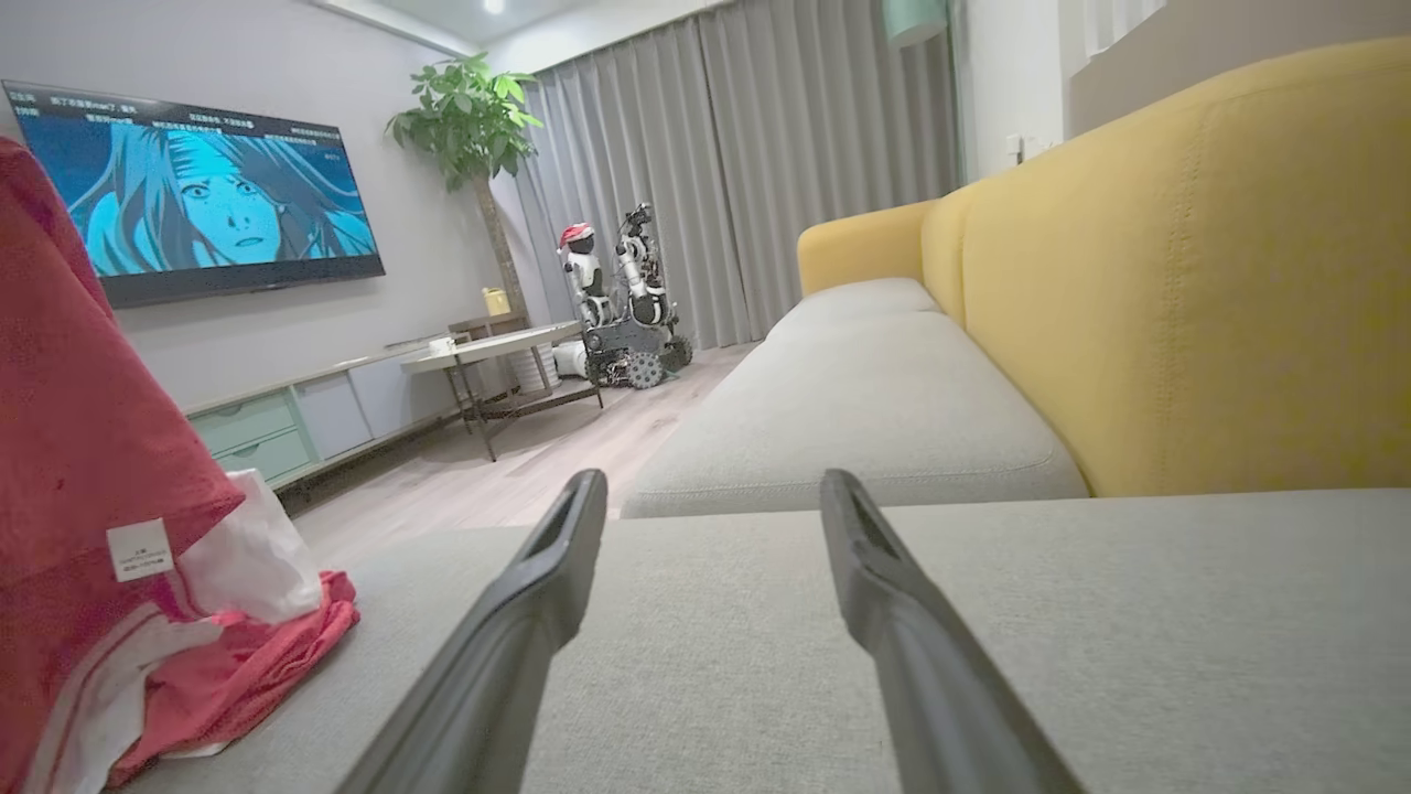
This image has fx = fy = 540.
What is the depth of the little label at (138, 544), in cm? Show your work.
Physical size ≈ 3.2 cm
Edge pixels: (134, 524), (145, 576)
Apparent size = √((145 - 134)² + (576 - 524)²) = 53 px
Distance from the camera = focal length × physical size / apparent size = 540 × 3.2 / 53 = 32.6 cm
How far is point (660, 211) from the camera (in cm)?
373.6
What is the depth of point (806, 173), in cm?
340.8
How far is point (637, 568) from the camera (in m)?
0.437
